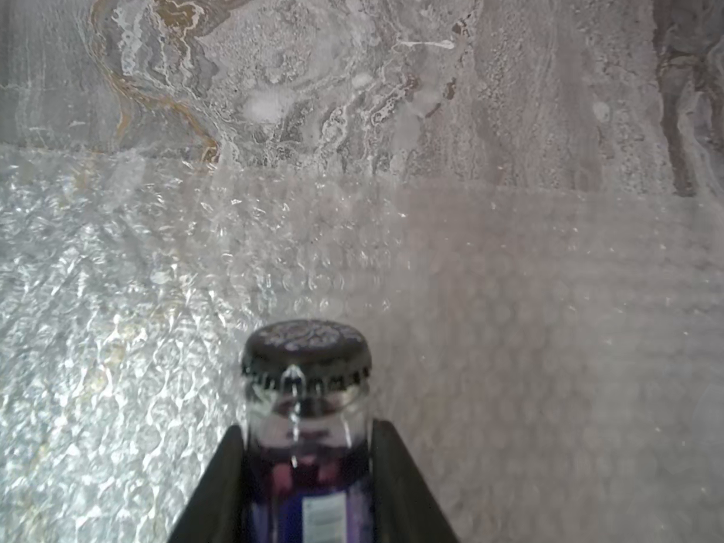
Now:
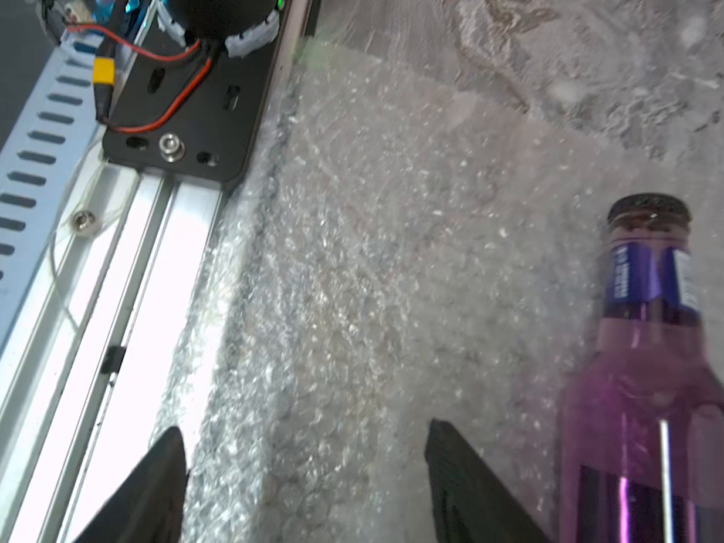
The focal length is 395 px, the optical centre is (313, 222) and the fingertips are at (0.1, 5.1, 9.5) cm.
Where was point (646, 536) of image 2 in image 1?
out of view
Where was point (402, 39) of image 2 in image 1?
[36, 88]
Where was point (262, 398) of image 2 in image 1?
out of view
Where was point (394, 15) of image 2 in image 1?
[21, 53]
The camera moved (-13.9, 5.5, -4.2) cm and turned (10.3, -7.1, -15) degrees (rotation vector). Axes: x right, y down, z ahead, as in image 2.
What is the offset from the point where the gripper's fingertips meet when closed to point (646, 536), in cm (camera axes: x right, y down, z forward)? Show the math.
In image 1: out of view, so can't triangulate
Depth by eye ~ 12.7 cm
Right of the camera ~ 10.8 cm
Down from the camera ~ 9.4 cm
Offset = (right, down, depth) - fingertips = (10.8, 9.4, 12.7) - (0.1, 5.1, 9.5) = (10.7, 4.3, 3.2) cm
Between the fingers? no
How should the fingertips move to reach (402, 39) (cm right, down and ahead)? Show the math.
In image 1: (36, 88)
Lens distortion: small
With the camera's turn undone = (36, 88) rotated by (-10.3, 7.1, 15) degrees = (144, 117)
Disparity in x = 144 - 402 = -258 px
Pixels from centre = 144 - 313 = -169 px
Depth = (focal length * move right - pixels from centre * move ahead) / disparity = (395 * (-13.9) - (-169) * (-4.2)) / (-258) = (-5490.5 - 709.8) / (-258) = -6200.3 / (-258) = 24.0 cm
Right of the camera ~ 5.5 cm
Down from the camera ~ -10.4 cm
Offset = (right, down, depth) - fingertips = (5.5, -10.4, 24.0) - (0.1, 5.1, 9.5) = (5.4, -15.5, 14.5) cm
Between the fingers? no
